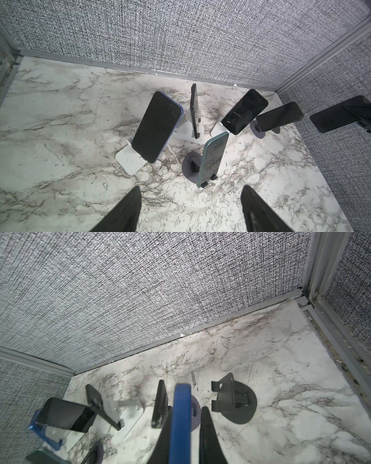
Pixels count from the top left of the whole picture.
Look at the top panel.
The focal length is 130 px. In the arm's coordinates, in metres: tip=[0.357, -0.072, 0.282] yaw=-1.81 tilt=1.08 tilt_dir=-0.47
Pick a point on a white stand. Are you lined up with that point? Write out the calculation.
White stand: at (130, 160)
Going straight down, the gripper lands at: (145, 203)
Error right in the picture ≈ -0.052 m
Error up in the picture ≈ 0.088 m
Picture right, in the arm's axes = (cos(yaw), sin(yaw)) = (cos(-1.81), sin(-1.81)) = (-0.237, -0.972)
Picture up, in the arm's axes = (-sin(yaw), cos(yaw)) = (0.972, -0.237)
Move = error right × picture right + error up × picture up = -0.052 × (-0.237, -0.972) + 0.088 × (0.972, -0.237) = (0.098, 0.030) m
Target = tip + move = (0.357, -0.072) + (0.098, 0.030) = (0.455, -0.042) m
Length of the move = √(0.098² + 0.030²) = 0.102 m
Lined up (within 0.02 m)? 0.102 ≥ 0.02, so no
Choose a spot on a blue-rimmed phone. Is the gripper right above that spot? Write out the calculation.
Blue-rimmed phone: at (158, 124)
Going straight down, the gripper lands at: (145, 203)
Error right in the picture ≈ -0.009 m (measured parallel to the ground, though from here the point appears right of the landing spot)
Error up in the picture ≈ 0.132 m
Picture right, in the arm's axes = (cos(yaw), sin(yaw)) = (cos(-1.81), sin(-1.81)) = (-0.237, -0.972)
Picture up, in the arm's axes = (-sin(yaw), cos(yaw)) = (0.972, -0.237)
Move = error right × picture right + error up × picture up = -0.009 × (-0.237, -0.972) + 0.132 × (0.972, -0.237) = (0.130, -0.023) m
Target = tip + move = (0.357, -0.072) + (0.130, -0.023) = (0.487, -0.095) m
Length of the move = √(0.130² + (-0.023)²) = 0.132 m
Lined up (within 0.02 m)? 0.132 ≥ 0.02, so no
